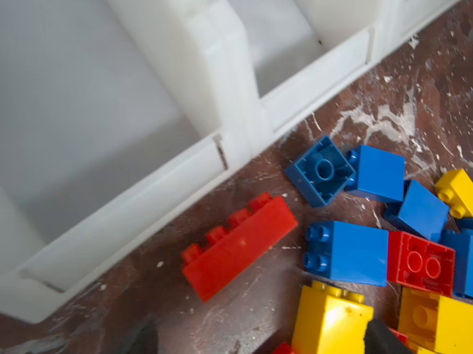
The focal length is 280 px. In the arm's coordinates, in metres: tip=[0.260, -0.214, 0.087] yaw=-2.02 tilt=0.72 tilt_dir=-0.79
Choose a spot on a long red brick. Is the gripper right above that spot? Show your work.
Long red brick: at (238, 245)
Spot straight below the gripper: (220, 294)
Error right in the picture: about 0.003 m
Error up in the picture: about 0.028 m
Picture right, in the arm's axes = (cos(yaw), sin(yaw)) = (cos(-2.02), sin(-2.02)) = (-0.434, -0.901)
Picture up, in the arm's axes = (-sin(yaw), cos(yaw)) = (0.901, -0.434)
Move = error right * picture right + error up * picture up = 0.003 * (-0.434, -0.901) + 0.028 * (0.901, -0.434) = (0.024, -0.015) m
Target = tip + move = (0.260, -0.214) + (0.024, -0.015) = (0.284, -0.229) m
Length of the move = sqrt(0.024^2 + (-0.015)^2) = 0.028 m
Lined up (within 0.02 m)? 0.028 >= 0.02, so no
